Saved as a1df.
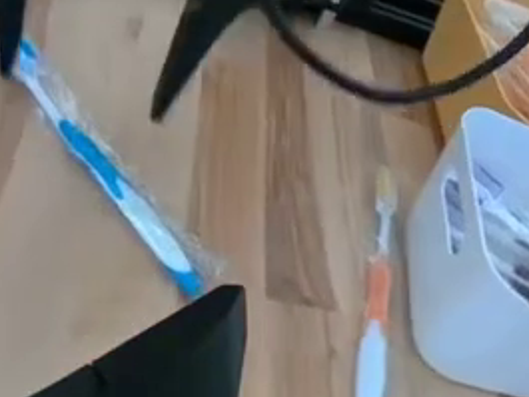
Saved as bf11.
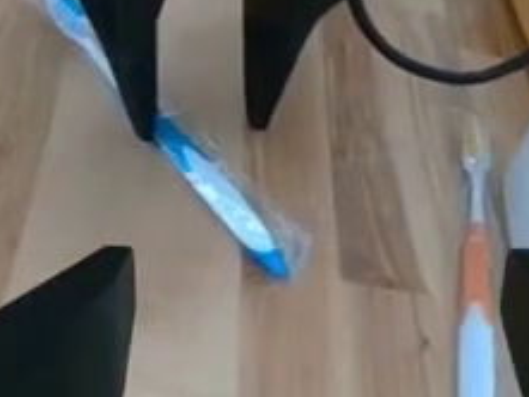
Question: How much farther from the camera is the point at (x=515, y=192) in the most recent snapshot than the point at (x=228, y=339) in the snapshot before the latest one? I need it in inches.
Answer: 11.1 inches

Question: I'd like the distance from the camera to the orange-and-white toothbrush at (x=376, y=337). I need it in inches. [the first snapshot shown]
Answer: approx. 12.9 inches

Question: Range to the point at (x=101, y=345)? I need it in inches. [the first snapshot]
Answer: approx. 11.2 inches

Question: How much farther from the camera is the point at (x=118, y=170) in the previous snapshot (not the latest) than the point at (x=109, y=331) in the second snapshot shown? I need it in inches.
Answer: 10.1 inches

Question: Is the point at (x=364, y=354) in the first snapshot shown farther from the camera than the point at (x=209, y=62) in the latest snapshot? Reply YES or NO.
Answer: NO

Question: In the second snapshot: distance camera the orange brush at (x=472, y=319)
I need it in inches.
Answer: approx. 13.1 inches

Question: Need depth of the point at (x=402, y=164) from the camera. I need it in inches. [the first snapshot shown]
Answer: approx. 17.4 inches

